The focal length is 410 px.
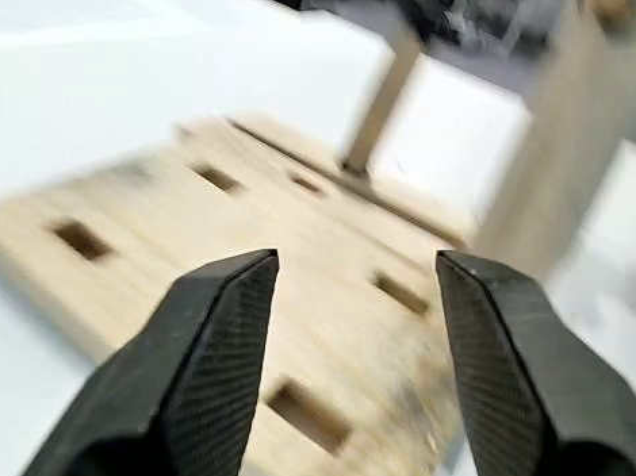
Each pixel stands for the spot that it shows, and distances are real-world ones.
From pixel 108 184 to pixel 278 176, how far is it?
0.10m

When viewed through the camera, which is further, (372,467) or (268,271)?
(372,467)

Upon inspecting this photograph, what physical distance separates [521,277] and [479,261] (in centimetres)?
1.2

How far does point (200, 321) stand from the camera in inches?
2.62

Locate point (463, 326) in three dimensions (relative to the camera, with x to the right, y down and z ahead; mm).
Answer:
(29, 18, 79)

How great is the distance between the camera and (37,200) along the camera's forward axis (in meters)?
0.21

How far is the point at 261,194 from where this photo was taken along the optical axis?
25.8cm

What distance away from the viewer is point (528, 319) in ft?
0.20

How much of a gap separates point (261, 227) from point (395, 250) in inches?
3.12

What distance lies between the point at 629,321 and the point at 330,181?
9.06 inches

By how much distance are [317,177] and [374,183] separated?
0.04m

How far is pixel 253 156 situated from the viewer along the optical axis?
0.30 metres

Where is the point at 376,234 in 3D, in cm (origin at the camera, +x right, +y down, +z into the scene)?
(3.7, -0.2, 25.0)

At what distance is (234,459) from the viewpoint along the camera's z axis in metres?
0.08

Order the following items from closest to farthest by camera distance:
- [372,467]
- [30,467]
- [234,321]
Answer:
[30,467] < [234,321] < [372,467]

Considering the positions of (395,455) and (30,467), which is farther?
(395,455)

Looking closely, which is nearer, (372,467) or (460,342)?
(460,342)

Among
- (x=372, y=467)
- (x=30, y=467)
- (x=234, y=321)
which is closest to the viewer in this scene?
(x=30, y=467)

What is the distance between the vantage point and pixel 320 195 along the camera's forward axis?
27.6 cm

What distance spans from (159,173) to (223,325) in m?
0.20

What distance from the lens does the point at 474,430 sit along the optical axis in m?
0.07

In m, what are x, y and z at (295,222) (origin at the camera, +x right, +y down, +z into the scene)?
(-0.013, -0.009, 0.243)

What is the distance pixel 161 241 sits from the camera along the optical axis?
0.21m
